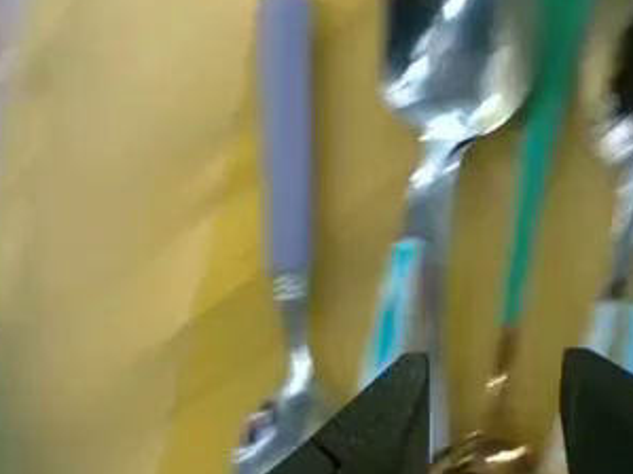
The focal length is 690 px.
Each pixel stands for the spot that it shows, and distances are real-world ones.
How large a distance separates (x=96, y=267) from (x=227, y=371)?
0.210 feet

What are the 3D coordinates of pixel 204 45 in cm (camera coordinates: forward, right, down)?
(22.4, -3.4, -6.0)

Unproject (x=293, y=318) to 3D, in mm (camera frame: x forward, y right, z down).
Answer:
(202, -6, 24)

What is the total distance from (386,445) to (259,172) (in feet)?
0.485

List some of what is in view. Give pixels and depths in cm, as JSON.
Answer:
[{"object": "green handle", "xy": [553, 43], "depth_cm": 16.4}, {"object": "spoons", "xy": [447, 17], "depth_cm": 16.1}, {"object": "lilac handle", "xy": [284, 147], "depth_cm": 19.7}]

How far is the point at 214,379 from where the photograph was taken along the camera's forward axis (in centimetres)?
21.8

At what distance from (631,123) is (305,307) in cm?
10.5

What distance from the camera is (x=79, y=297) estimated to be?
251 millimetres

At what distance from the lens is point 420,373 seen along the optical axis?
3.68 inches

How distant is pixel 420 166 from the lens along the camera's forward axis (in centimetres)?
17.6

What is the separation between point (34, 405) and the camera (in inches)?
10.27

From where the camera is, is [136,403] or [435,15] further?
[136,403]

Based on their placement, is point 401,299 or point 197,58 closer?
point 401,299

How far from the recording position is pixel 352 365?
0.194m

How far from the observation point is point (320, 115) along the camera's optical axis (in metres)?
0.202

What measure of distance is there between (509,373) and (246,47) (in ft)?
0.405

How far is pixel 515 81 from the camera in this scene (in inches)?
6.33

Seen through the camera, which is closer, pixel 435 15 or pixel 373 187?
pixel 435 15
